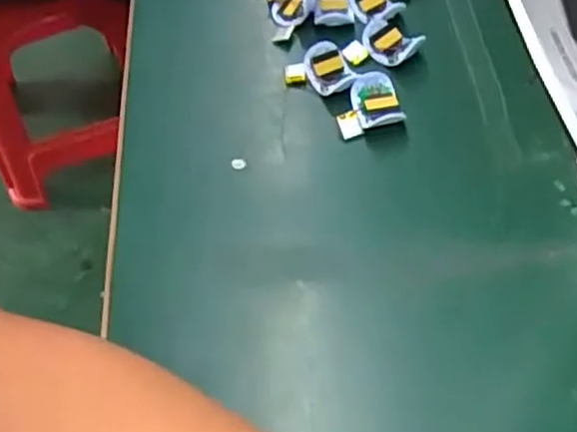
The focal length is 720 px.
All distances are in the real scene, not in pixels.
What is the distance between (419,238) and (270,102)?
0.490 ft

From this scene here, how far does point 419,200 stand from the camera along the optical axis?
0.464m

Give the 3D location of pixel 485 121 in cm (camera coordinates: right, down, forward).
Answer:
(13.3, -6.4, 49.5)

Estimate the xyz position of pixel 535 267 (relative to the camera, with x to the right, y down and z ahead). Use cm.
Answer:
(14.4, 3.0, 43.4)

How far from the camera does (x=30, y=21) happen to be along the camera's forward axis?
43.47 inches

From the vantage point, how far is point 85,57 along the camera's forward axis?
1614 mm

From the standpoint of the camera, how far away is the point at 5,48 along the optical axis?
1155 mm

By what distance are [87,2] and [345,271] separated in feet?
2.437

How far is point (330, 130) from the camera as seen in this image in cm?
49.5

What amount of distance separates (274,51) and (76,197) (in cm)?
90.2

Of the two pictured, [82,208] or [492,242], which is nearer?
[492,242]

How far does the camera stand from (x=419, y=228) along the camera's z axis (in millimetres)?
452

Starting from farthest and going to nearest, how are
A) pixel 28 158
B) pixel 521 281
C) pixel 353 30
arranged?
pixel 28 158 > pixel 353 30 > pixel 521 281

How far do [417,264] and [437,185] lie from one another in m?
0.061

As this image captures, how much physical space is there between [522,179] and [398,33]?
0.482 feet

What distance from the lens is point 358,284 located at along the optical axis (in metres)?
0.438

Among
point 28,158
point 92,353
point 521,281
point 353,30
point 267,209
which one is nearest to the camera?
point 92,353

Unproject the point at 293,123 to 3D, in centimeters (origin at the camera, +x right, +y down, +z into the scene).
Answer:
(0.4, -6.4, 49.9)

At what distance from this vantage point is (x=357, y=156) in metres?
0.484

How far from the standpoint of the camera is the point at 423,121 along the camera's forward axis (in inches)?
19.84

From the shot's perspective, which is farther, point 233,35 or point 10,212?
point 10,212

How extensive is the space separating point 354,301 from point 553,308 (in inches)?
4.35

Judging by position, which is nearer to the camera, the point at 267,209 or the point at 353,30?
the point at 267,209
